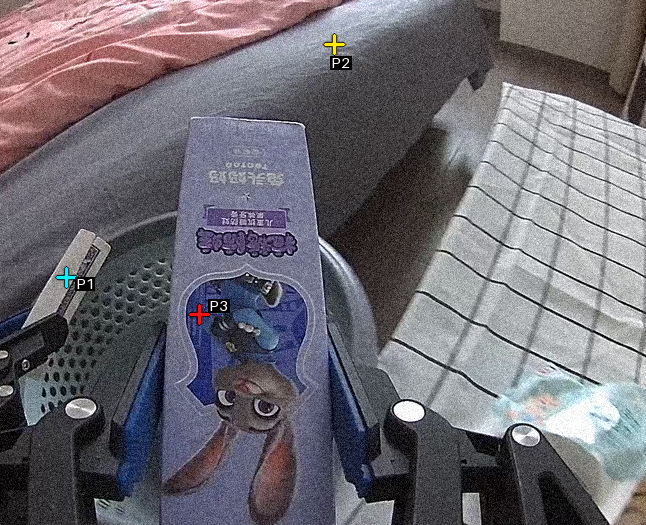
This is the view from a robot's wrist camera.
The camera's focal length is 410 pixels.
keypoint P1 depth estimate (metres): 0.176
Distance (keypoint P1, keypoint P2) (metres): 0.535
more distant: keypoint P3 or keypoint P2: keypoint P2
